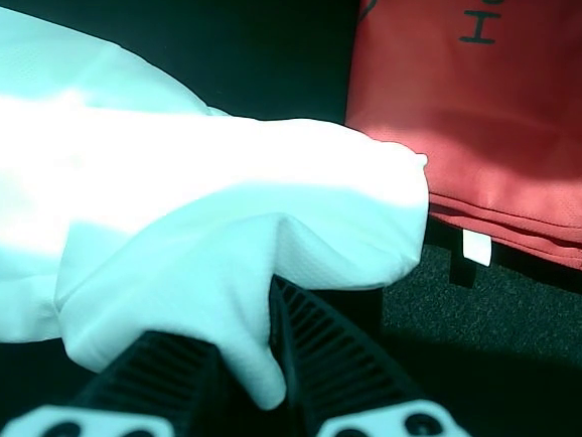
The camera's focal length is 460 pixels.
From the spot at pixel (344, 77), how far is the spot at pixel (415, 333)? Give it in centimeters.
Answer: 14
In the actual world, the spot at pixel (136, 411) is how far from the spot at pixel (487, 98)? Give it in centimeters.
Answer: 21
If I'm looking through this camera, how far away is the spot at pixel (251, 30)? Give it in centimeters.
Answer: 23
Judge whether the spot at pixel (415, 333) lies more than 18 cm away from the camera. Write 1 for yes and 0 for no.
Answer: 1
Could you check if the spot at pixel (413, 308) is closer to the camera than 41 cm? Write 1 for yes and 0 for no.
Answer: 1
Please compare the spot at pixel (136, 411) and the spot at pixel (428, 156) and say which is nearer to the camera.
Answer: spot at pixel (136, 411)
